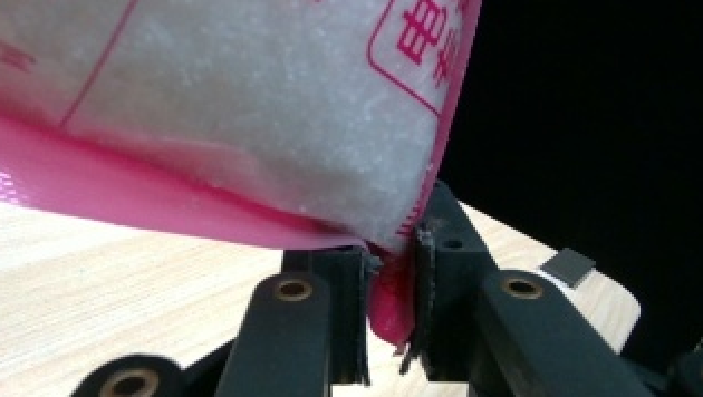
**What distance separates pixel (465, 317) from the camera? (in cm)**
8.0 centimeters

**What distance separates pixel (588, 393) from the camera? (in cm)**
5.3 centimeters

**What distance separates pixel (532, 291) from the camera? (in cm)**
7.3 centimeters

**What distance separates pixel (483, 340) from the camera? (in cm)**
7.3 centimeters

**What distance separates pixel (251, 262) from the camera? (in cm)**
23.3 centimeters

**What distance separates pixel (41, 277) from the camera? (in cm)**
18.8 centimeters

